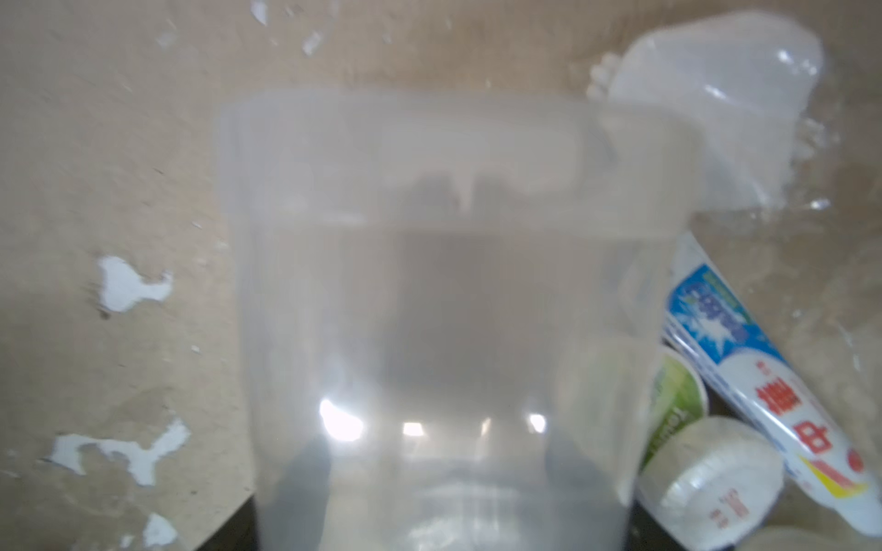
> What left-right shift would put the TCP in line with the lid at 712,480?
Roughly 9.0 centimetres right.
